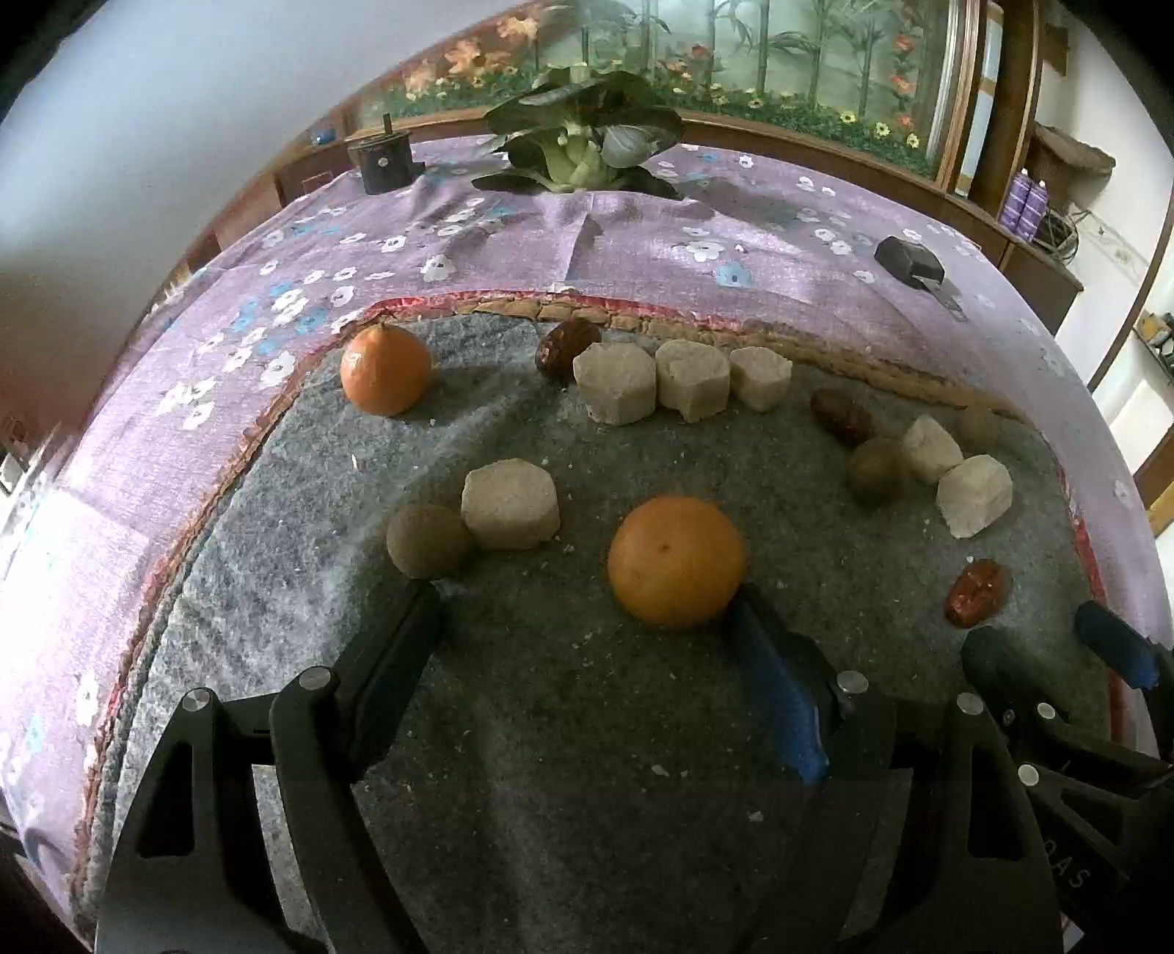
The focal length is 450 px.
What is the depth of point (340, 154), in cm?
98.7
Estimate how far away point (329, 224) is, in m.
0.328
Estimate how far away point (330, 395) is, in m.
0.167
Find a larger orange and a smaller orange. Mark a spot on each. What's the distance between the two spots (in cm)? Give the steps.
Larger orange: pixel (674, 558), depth: about 10.1 cm
Smaller orange: pixel (385, 372), depth: about 14.3 cm
Offset in the image plane: about 10.5 cm
Depth offset = 14.3 - 10.1 = 4.2 cm
Total distance = sqrt(offset in the image plane^2 + depth offset^2) = sqrt(10.5^2 + 4.2^2) = 11.3 cm
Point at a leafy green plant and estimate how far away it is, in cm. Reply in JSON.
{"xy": [585, 127], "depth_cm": 26.6}
